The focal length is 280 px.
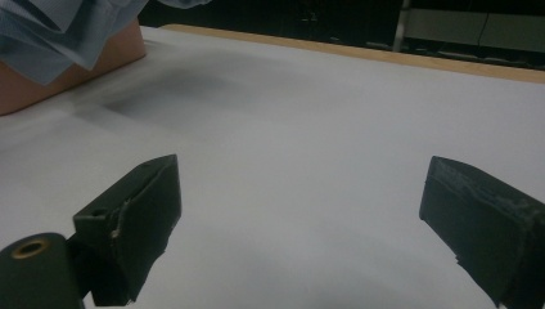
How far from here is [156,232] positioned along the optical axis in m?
0.079

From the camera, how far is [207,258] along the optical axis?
186 mm

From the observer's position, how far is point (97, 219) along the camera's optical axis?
0.060 metres

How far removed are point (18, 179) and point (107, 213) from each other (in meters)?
0.282

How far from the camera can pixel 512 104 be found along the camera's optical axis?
0.298 metres

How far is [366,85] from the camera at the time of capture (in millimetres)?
354

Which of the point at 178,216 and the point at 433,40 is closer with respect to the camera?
the point at 178,216

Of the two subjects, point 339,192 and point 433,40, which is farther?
point 433,40

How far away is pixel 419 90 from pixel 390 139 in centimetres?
11.3

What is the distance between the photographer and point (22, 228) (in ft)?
0.706

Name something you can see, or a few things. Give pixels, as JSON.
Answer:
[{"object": "hanging cloth", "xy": [58, 32]}]

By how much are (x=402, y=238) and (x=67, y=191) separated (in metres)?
0.274

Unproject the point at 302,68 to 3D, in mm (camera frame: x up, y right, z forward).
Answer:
(124, 44, 407)

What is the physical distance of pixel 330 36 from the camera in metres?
1.872

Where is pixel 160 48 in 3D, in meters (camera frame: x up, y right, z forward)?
(0.198, -0.210, 0.521)

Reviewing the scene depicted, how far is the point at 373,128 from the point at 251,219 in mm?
159

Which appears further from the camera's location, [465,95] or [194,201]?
[465,95]

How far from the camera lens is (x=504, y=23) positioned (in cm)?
133.4
